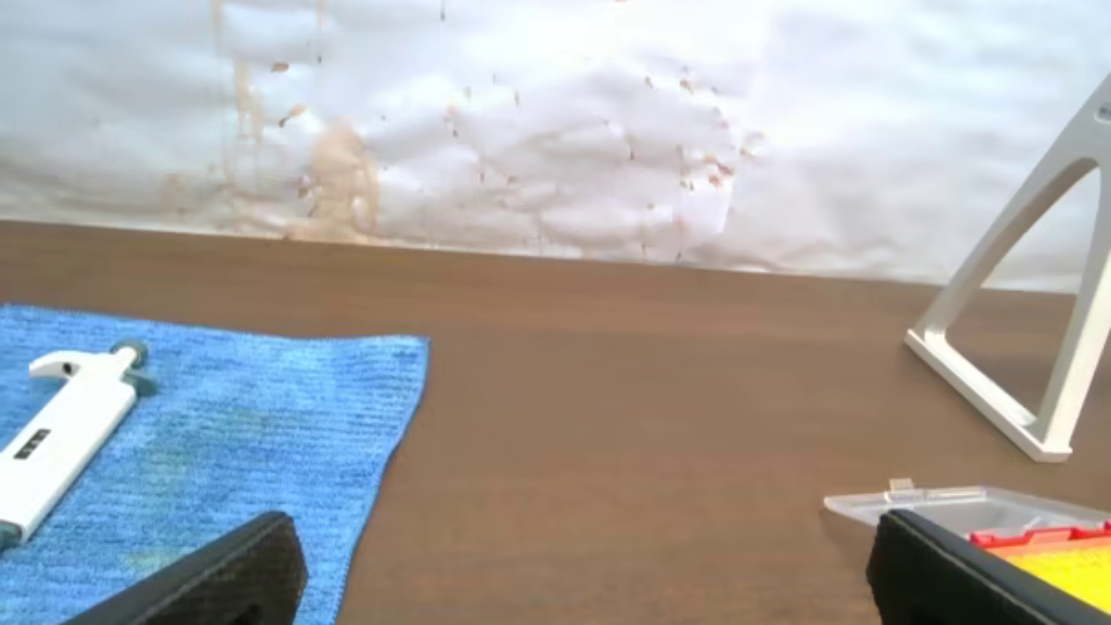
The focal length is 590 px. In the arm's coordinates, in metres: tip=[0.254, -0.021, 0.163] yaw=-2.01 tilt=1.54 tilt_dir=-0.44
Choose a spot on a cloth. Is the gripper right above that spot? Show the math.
Cloth: pixel (276, 437)
Spot straight below the gripper: below the image
Error right in the image: about -0.164 m
Error up in the image: about 0.194 m
Image right, in the arm's axes = (cos(yaw), sin(yaw)) = (cos(-2.01), sin(-2.01)) = (-0.425, -0.905)
Image up, in the arm's axes = (-sin(yaw), cos(yaw)) = (0.905, -0.425)
Move = error right * image right + error up * image up = -0.164 * (-0.425, -0.905) + 0.194 * (0.905, -0.425) = (0.245, 0.066) m
Target = tip + move = (0.254, -0.021) + (0.245, 0.066) = (0.499, 0.045) m
Length of the move = sqrt(0.245^2 + 0.066^2) = 0.254 m
Lined up (within 0.02 m)? 0.254 >= 0.02, so no
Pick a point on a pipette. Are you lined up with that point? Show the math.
Pipette: pixel (64, 437)
Spot straight below the gripper: below the image
Error right in the image: about -0.254 m
Error up in the image: about 0.155 m
Image right, in the arm's axes = (cos(yaw), sin(yaw)) = (cos(-2.01), sin(-2.01)) = (-0.425, -0.905)
Image up, in the arm's axes = (-sin(yaw), cos(yaw)) = (0.905, -0.425)
Move = error right * image right + error up * image up = -0.254 * (-0.425, -0.905) + 0.155 * (0.905, -0.425) = (0.248, 0.164) m
Target = tip + move = (0.254, -0.021) + (0.248, 0.164) = (0.502, 0.143) m
Length of the move = sqrt(0.248^2 + 0.164^2) = 0.297 m
Lined up (within 0.02 m)? 0.297 >= 0.02, so no
